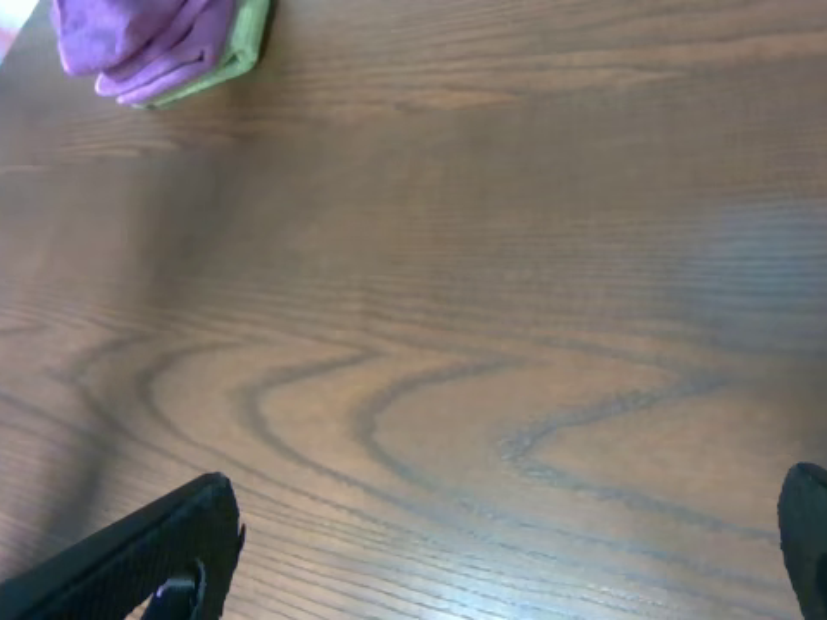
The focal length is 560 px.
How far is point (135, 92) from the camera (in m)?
0.533
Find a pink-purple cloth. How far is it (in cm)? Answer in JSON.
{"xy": [143, 42], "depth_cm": 49.7}
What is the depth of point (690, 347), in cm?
26.4
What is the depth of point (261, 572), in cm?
31.1
